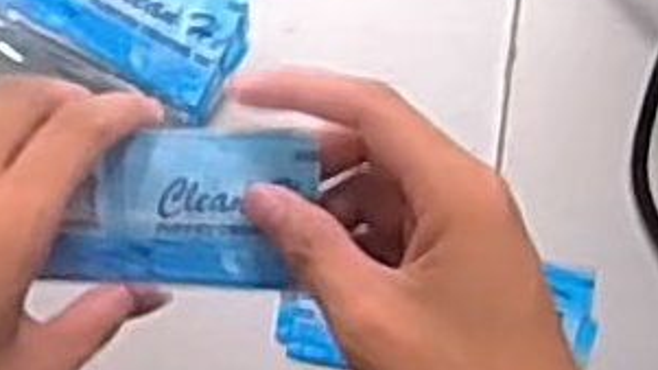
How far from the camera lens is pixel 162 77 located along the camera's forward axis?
0.516 meters

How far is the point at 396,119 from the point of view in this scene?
0.412 meters

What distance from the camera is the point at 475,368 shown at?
38.3cm

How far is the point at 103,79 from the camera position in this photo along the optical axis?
51.2 centimetres

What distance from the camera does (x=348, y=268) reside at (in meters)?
0.406

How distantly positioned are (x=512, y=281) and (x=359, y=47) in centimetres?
19.5

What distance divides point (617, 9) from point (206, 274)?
21.7 cm

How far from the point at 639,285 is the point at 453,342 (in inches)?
7.77

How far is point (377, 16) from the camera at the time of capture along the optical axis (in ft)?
1.851

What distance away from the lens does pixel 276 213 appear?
0.427 m

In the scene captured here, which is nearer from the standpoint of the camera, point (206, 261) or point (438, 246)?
point (438, 246)

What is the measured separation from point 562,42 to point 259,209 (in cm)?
18.8

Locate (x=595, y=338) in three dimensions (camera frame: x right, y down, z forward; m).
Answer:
(0.105, 0.060, 0.561)

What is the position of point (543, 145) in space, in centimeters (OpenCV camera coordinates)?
(8.5, -1.6, 56.1)

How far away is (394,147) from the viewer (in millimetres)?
408

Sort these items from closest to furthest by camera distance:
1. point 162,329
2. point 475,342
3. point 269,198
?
point 475,342 < point 269,198 < point 162,329

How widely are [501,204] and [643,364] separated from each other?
0.624ft

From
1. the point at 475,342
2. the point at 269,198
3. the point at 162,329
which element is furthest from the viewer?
the point at 162,329

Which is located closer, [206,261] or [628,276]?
[206,261]

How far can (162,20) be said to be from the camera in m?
0.515

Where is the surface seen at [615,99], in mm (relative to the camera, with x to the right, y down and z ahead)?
(113, -34, 560)

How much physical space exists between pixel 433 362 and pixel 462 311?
16 millimetres

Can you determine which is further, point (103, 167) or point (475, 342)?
point (103, 167)
